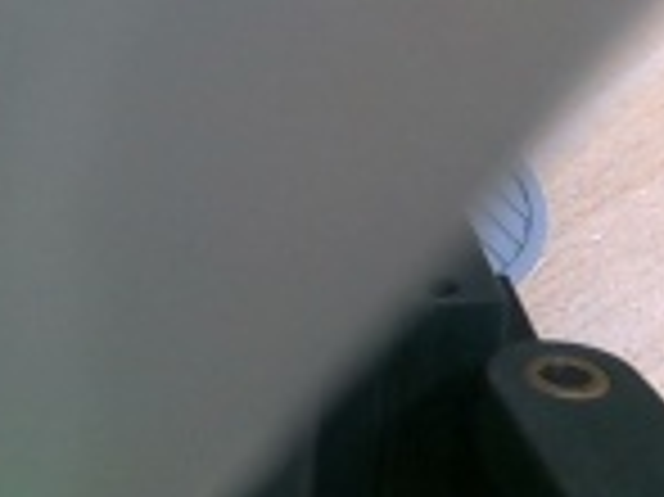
Which one is more distant from the lens: point x=575, y=192 or point x=38, y=255?
Point x=575, y=192
Taking 24 cm as the threshold, is point x=47, y=74 beyond it from the camera? Reply YES or NO.
NO
I'd like to know which is nearer the camera: point x=562, y=115 or point x=490, y=431.
Point x=490, y=431
What's the distance from my viewpoint to point x=88, y=56?
Approximately 12.8 cm
What depth would a depth sensor at the camera report for point x=300, y=173?
Approximately 11.8 cm
Next, the distance between point x=300, y=173 and point x=47, y=74.
Approximately 3.7 cm
Estimate the distance that separates point x=490, y=431 and point x=88, y=56.
Approximately 8.4 cm
